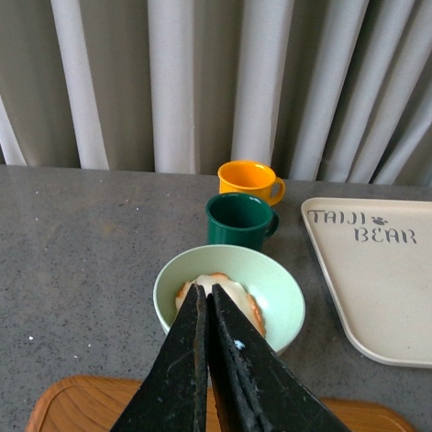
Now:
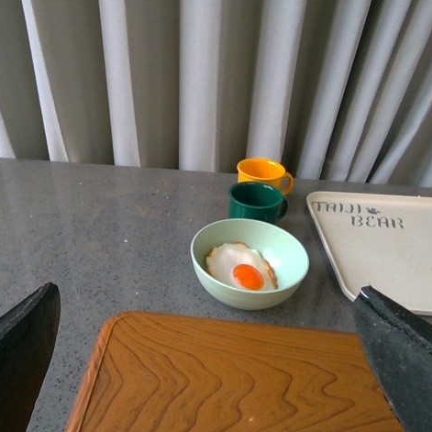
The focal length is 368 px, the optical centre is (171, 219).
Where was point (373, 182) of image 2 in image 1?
[378, 183]
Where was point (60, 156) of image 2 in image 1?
[16, 158]
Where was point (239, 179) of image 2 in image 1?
[221, 189]
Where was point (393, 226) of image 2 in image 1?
[405, 240]
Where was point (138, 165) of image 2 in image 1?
[106, 168]
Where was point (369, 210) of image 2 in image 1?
[375, 220]
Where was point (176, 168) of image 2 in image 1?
[151, 170]
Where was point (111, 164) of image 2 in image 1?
[76, 167]
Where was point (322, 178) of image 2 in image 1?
[319, 179]
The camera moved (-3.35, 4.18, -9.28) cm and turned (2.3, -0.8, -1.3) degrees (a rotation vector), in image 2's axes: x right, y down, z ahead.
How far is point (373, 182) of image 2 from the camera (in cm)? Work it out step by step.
Same point in image 1: (378, 183)
Lens distortion: small
With the camera's turn undone = (378, 183) rotated by (-2.3, 0.8, 1.3) degrees = (385, 202)
Parallax in y = 202 - 182 = 20 px
Pixels from centre = 202 - 219 = -17 px
Depth = (focal length × move down - pixels from centre × move ahead) / parallax = (368 × 4.18 - (-17) × (-9.28)) / 20 = (1538.24 - 157.76) / 20 = 1380.48 / 20 = 69.0 cm
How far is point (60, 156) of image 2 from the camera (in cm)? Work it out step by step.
Same point in image 1: (16, 158)
Lens distortion: small
With the camera's turn undone = (16, 158) rotated by (-2.3, 0.8, 1.3) degrees = (24, 170)
Parallax in x = 24 - 60 = -36 px
Pixels from centre = 24 - 171 = -147 px
Depth = (focal length × move right - pixels from centre × move ahead) / parallax = (368 × (-3.35) - (-147) × (-9.28)) / (-36) = (-1232.8 - 1364.16) / (-36) = -2596.96 / (-36) = 72.1 cm
